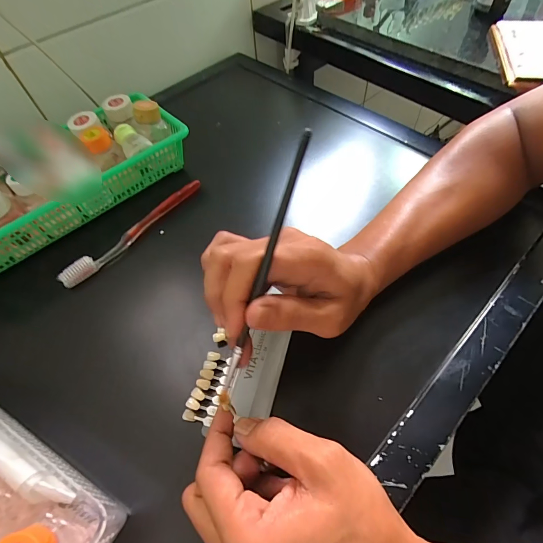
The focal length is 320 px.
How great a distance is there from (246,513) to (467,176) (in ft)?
1.05

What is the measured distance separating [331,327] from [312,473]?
0.09 m

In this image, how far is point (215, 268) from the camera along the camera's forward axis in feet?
0.73

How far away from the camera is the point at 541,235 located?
1.132ft

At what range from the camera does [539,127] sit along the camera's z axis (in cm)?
28.1

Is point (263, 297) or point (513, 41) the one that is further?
point (513, 41)

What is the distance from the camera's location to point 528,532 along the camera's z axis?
308 millimetres

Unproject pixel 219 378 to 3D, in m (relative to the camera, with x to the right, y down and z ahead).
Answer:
(-0.045, 0.093, 0.278)

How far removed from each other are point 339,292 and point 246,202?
516mm

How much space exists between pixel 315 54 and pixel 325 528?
2.077ft

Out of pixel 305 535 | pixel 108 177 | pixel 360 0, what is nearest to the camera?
pixel 305 535

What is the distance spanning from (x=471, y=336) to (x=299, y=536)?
22.1 cm

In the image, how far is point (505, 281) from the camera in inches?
12.37

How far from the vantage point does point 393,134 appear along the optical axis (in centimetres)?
43.9

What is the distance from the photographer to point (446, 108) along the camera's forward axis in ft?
1.46

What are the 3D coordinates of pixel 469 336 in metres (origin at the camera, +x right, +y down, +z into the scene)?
(0.177, 0.058, 0.287)

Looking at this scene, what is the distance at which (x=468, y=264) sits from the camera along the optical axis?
345 millimetres

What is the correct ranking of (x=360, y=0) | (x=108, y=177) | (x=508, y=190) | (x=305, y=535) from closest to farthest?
(x=305, y=535) < (x=508, y=190) < (x=108, y=177) < (x=360, y=0)

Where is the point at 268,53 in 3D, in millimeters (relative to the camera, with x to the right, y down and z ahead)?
(-5, -404, 595)

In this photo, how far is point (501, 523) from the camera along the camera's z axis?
318 millimetres

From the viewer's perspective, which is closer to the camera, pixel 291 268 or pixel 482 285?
pixel 291 268

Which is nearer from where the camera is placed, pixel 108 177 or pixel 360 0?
pixel 108 177

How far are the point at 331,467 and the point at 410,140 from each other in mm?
411
